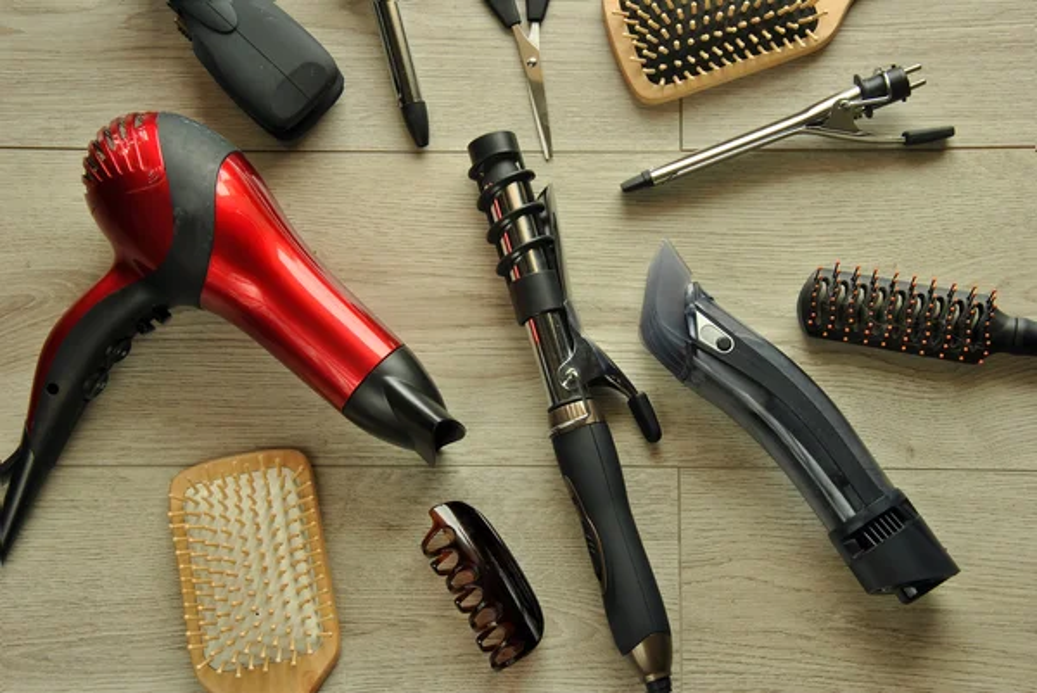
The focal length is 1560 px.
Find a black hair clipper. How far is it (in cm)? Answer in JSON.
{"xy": [794, 431], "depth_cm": 76.6}
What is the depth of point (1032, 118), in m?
0.814
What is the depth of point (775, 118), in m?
0.818
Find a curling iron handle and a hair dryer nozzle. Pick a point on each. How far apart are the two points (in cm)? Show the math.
Curling iron handle: pixel (612, 536), depth ≈ 75.7 cm
Hair dryer nozzle: pixel (403, 406), depth ≈ 74.2 cm
Offset in the image plane ≈ 11.9 cm
Depth offset = 75.7 - 74.2 = 1.5 cm
Total distance = √(offset in the image plane² + depth offset²) = √(11.9² + 1.5²) = 12.0 cm
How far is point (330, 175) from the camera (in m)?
0.819
